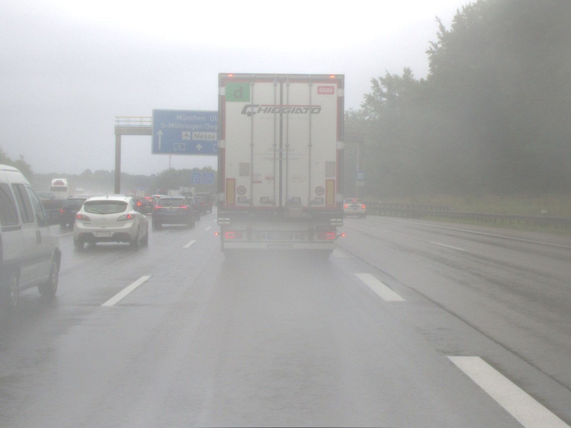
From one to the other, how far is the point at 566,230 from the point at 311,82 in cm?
3354

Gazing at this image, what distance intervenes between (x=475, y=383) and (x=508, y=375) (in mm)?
522

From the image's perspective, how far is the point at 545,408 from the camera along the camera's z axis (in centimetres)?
871

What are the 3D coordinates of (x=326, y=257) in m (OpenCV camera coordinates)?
(0.84, 0.89, 25.03)

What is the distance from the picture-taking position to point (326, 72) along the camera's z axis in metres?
24.9

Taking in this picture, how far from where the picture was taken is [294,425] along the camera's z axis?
24802 millimetres

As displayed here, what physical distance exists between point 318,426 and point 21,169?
36.1 feet

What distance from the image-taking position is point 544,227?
60.7 meters

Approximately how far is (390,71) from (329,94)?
1.33m

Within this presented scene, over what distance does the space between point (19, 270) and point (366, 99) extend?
12.1 meters

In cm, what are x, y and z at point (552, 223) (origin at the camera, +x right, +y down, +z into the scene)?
(1358, 46, 6208)

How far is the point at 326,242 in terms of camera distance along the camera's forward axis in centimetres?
2512

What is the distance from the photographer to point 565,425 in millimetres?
8077

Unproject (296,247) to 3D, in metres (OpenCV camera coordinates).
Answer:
(0.21, 0.69, 25.06)

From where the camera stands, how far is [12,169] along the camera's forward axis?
50.1ft

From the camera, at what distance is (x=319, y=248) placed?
25046mm

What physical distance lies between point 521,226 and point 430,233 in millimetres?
41057

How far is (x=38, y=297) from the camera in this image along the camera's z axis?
13.9 m
